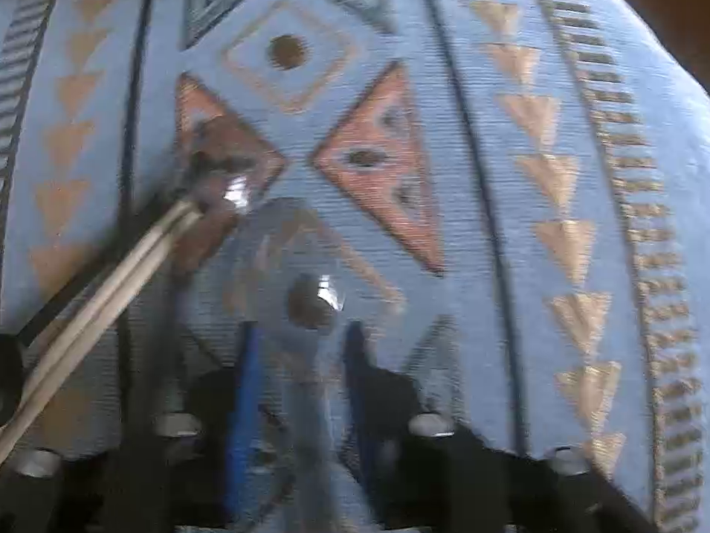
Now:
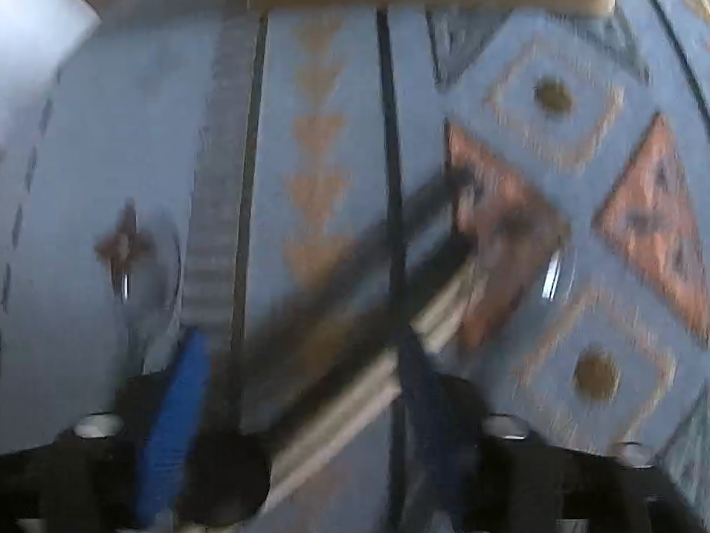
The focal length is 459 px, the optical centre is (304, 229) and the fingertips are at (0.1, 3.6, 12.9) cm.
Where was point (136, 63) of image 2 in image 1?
out of view
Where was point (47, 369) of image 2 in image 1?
out of view
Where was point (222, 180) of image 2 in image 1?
out of view
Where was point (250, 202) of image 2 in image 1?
[15, 152]
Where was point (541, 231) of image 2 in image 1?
[256, 168]
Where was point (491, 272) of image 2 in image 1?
[205, 208]
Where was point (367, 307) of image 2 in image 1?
[97, 238]
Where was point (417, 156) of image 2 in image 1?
[153, 106]
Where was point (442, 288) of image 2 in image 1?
[160, 224]
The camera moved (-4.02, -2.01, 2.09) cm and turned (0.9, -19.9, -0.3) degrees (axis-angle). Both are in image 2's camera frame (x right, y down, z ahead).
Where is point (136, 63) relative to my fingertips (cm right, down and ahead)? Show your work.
Same point in image 1: out of view, so can't triangulate
Depth by eye ≈ 25.4 cm
Right of the camera ≈ -10.2 cm
Down from the camera ≈ -10.1 cm
From the fingertips = (right, down, depth) - fingertips = (-10.2, -10.1, 25.4) - (0.1, 3.6, 12.9) = (-10.3, -13.7, 12.5) cm
Between the fingers? no
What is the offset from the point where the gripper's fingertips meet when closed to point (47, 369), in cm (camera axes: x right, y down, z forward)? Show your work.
Same point in image 1: out of view, so can't triangulate
Depth by eye ≈ 20.4 cm
Right of the camera ≈ -13.4 cm
Down from the camera ≈ 7.3 cm
From the fingertips = (right, down, depth) - fingertips = (-13.4, 7.3, 20.4) - (0.1, 3.6, 12.9) = (-13.5, 3.7, 7.5) cm
Between the fingers? no
